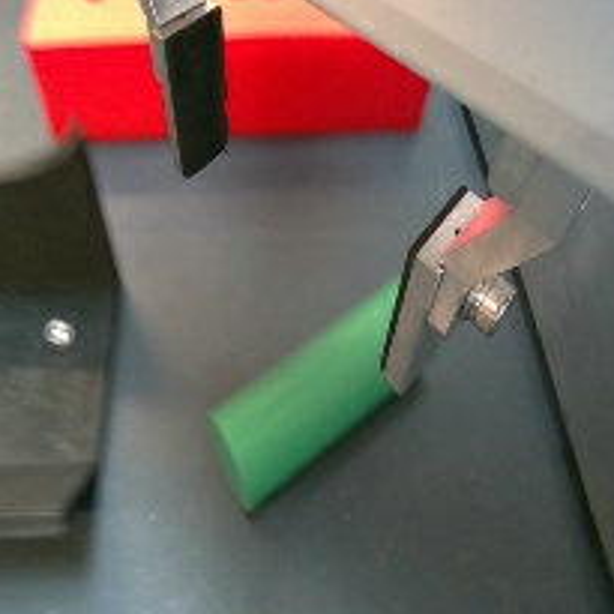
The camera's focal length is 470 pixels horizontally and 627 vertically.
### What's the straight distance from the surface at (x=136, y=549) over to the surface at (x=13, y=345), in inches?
3.6

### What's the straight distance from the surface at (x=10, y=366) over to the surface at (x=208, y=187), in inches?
5.0

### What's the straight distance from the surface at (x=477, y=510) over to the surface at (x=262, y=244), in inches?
5.6

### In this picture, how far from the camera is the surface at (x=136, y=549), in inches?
7.0

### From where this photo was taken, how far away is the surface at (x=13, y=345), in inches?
7.9

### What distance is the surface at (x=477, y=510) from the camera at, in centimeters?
20.0

